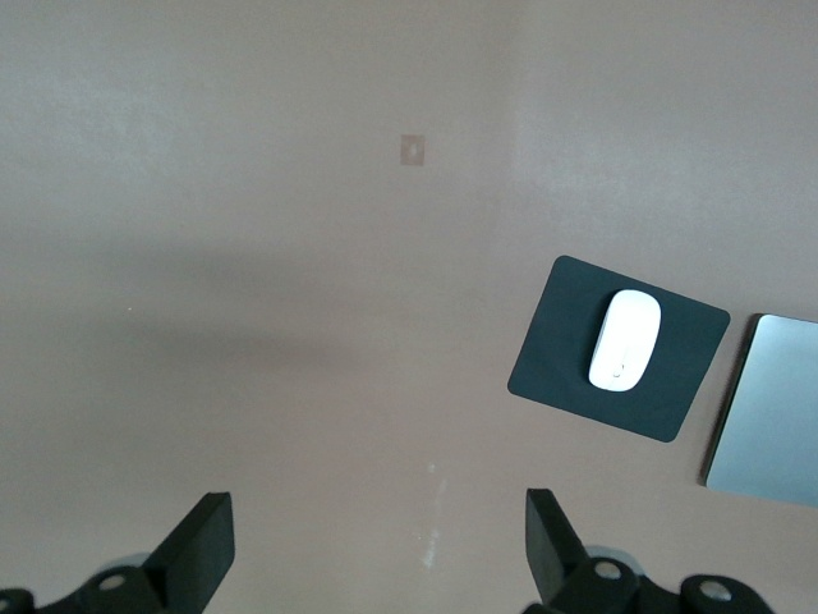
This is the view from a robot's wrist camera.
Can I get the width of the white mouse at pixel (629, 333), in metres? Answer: around 0.060 m
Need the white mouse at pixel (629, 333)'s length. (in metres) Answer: around 0.110 m
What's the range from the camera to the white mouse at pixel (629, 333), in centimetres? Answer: around 52.1 cm
